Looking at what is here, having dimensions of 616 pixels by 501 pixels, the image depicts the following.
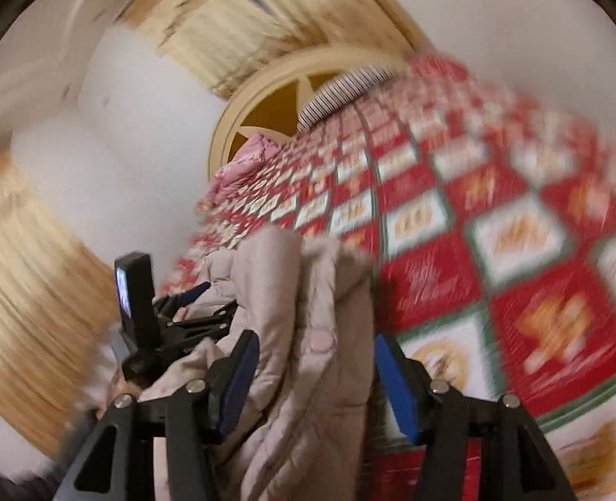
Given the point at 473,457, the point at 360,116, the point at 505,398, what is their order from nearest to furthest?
the point at 505,398, the point at 473,457, the point at 360,116

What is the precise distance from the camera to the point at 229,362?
9.0cm

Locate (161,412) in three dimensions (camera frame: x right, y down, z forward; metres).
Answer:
(-0.048, 0.052, 0.063)

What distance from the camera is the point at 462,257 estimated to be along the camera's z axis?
0.591 feet

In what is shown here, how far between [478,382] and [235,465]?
0.459 feet

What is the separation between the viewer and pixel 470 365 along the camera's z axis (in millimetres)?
125

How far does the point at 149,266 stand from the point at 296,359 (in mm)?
187

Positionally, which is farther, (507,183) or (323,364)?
(507,183)

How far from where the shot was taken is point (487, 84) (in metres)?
0.34

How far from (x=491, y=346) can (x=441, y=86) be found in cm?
57.2

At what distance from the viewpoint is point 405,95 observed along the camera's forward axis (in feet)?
1.80

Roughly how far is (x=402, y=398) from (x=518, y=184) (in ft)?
0.71

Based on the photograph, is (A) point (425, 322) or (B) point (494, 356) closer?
(B) point (494, 356)

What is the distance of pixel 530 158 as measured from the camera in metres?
0.18

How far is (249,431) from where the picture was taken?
4.18 inches

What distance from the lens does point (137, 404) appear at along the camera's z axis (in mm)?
64

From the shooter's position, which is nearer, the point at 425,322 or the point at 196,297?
the point at 425,322

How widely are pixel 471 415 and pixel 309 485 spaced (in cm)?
9.5

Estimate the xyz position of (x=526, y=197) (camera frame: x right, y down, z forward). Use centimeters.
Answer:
(18.5, -4.8, 16.2)

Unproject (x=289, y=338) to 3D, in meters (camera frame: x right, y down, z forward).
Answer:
(-0.010, 0.049, 0.142)

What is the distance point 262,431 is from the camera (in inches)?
4.12

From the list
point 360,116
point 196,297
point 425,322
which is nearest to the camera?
point 425,322

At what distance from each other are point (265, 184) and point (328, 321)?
0.71 meters
